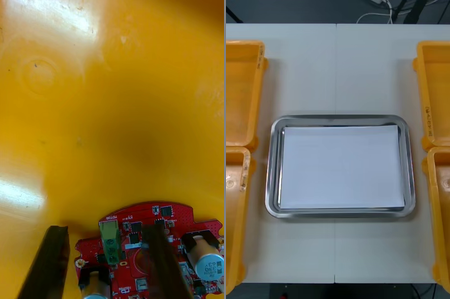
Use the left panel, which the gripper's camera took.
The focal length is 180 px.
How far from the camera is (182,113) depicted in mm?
87

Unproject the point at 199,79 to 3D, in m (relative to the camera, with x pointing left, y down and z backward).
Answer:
(-0.042, -0.030, -0.082)

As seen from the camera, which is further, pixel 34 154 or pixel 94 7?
pixel 34 154

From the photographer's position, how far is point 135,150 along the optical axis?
93mm

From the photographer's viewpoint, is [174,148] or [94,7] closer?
[94,7]

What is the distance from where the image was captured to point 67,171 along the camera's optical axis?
0.314 ft

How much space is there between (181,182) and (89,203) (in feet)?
0.172

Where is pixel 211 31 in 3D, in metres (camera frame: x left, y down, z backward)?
(-0.044, -0.048, -0.076)

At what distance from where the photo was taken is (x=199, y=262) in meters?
0.090

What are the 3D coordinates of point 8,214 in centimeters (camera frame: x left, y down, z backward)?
(5.6, 4.0, -10.4)

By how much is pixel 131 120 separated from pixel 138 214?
0.053m

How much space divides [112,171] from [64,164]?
25 millimetres

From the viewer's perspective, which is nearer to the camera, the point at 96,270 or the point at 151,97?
the point at 151,97

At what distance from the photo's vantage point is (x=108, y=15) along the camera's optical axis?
0.073 m

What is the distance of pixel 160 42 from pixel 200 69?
0.022 metres

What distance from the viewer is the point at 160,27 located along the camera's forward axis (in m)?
0.075

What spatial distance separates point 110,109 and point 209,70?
1.86 inches

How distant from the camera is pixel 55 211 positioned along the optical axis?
0.341 ft

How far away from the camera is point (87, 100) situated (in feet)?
0.276

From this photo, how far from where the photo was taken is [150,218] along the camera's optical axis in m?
0.103

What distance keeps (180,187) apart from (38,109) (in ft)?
0.277
